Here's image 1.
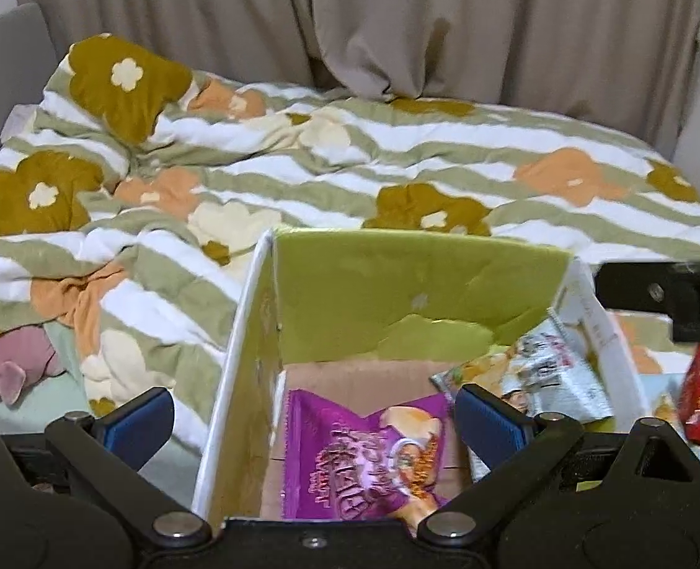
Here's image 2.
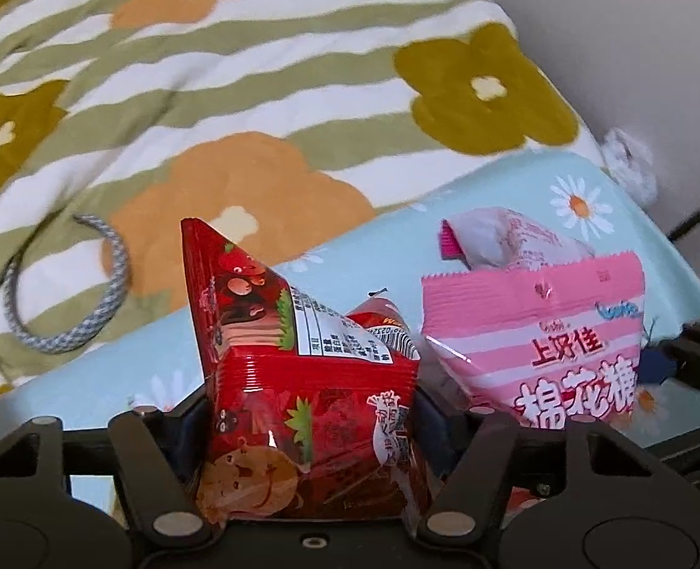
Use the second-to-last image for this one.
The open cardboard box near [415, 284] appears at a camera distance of 37 cm.
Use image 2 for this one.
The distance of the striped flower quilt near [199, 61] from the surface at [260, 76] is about 9 cm.
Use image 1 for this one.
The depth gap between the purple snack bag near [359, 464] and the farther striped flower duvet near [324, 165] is 70 cm.
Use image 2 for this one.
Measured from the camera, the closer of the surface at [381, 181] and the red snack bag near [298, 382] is the red snack bag near [298, 382].
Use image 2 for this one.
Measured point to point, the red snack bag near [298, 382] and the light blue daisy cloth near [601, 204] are 28 cm apart.
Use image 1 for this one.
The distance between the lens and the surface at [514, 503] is 7 cm.
